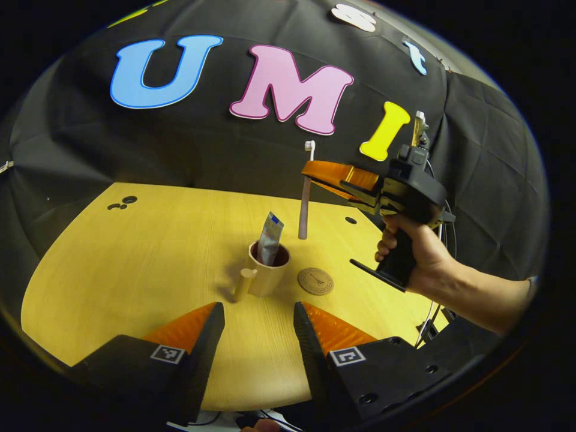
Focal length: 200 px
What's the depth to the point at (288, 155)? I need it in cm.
63.1 cm.
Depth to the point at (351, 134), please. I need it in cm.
61.6 cm.
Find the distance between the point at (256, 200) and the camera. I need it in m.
0.694 m.
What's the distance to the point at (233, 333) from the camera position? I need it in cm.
25.7 cm.
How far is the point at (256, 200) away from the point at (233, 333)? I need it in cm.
52.7 cm.
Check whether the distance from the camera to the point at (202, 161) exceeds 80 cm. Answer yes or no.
No.
